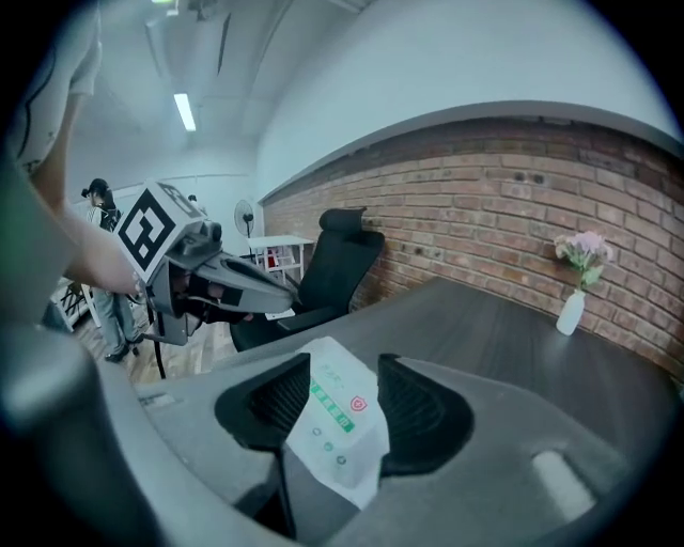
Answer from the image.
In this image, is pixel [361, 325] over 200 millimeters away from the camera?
Yes

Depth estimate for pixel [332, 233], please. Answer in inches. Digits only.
40.8

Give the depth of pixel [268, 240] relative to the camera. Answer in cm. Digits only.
162.2

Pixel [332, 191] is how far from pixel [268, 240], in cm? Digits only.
87.8

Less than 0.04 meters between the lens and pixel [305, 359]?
No

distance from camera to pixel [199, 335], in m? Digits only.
1.080

